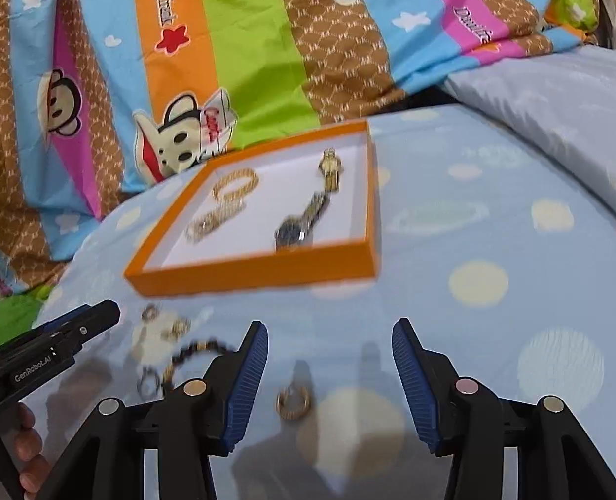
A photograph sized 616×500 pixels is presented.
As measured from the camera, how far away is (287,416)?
13.3 centimetres

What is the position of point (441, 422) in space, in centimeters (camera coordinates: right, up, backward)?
(3.2, -4.3, -6.1)

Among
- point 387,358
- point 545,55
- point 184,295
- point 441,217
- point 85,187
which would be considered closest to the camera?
point 387,358

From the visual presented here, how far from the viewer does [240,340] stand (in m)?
0.180

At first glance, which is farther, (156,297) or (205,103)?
(205,103)

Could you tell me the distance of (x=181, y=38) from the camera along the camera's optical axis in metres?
0.433

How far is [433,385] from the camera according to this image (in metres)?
0.073

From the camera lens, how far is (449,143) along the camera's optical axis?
28.1 centimetres

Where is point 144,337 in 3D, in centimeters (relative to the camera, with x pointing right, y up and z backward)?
(-13.1, -6.8, -21.1)

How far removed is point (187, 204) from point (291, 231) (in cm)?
16.5

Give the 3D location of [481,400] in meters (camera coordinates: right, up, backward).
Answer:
(0.045, -0.040, -0.063)

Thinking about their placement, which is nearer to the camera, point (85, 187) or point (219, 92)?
point (219, 92)

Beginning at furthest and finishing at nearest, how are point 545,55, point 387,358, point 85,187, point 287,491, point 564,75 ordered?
point 85,187, point 545,55, point 564,75, point 387,358, point 287,491

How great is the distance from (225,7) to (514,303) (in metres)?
0.623

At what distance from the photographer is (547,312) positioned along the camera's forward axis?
121 mm

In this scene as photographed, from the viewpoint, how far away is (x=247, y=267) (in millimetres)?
192

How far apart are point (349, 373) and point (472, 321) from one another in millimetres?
68

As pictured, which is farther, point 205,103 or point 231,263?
point 205,103

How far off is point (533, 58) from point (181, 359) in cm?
67.5

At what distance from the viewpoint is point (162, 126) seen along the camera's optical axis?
468 mm

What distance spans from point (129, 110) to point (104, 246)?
26.8cm

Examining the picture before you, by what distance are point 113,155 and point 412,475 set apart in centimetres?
69.4

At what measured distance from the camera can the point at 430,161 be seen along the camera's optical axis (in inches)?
10.38
